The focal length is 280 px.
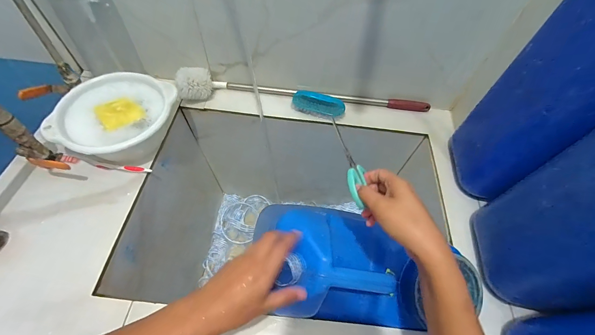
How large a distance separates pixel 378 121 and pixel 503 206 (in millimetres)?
308

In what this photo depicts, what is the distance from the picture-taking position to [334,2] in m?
0.51

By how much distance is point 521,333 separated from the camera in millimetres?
389

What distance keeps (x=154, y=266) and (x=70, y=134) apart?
0.31 meters

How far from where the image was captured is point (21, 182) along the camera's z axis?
52.5cm

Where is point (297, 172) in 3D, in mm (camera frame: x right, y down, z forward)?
(-1, 16, 852)

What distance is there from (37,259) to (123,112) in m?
0.29

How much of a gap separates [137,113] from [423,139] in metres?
0.63

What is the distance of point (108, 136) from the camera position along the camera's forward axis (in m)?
0.51

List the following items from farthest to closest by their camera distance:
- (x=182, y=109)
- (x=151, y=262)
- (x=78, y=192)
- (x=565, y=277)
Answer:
(x=182, y=109) → (x=151, y=262) → (x=78, y=192) → (x=565, y=277)

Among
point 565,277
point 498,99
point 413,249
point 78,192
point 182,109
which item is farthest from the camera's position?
point 182,109

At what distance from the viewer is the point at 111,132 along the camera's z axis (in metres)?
0.52

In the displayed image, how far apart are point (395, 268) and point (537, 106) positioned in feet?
1.01

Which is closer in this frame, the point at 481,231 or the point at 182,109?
the point at 481,231

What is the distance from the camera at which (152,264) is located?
1.922 feet

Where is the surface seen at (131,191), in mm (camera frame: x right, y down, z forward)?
(-315, 45, 523)

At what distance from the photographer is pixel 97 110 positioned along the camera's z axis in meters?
0.54

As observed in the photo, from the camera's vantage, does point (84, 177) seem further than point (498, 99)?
Yes

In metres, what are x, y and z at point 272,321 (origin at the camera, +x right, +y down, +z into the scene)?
(-0.038, 0.238, 0.425)

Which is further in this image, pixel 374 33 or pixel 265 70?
pixel 265 70

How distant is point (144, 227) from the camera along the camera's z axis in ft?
1.79

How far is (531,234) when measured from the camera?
0.37 m

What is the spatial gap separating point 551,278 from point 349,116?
44.5cm
